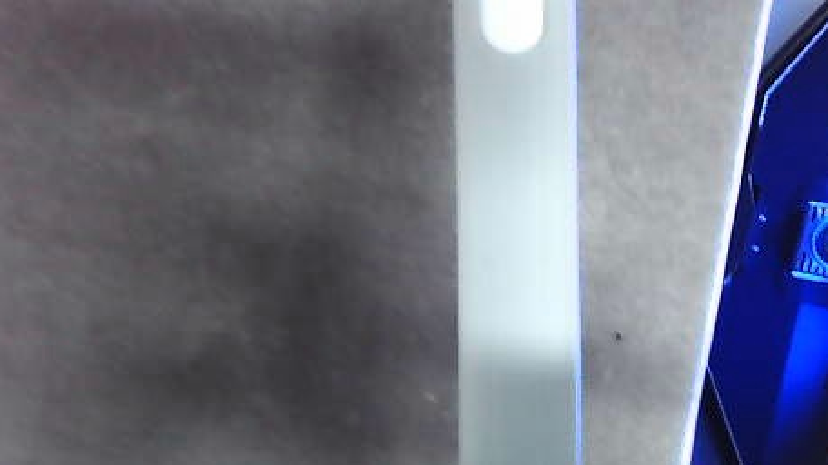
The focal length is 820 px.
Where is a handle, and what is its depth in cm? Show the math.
Pixel: (511, 366)
Edges: (458, 323), (582, 322)
Size in pixels = √((582 − 458)² + (323 − 322)²) = 124 px
Actual size ≈ 1.8 cm
Distance from the camera = focal length × actual size / size in pixels = 820 × 1.8 / 124 = 11.9 cm
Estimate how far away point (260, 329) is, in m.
0.228
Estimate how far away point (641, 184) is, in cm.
21.0
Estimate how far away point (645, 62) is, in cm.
20.7
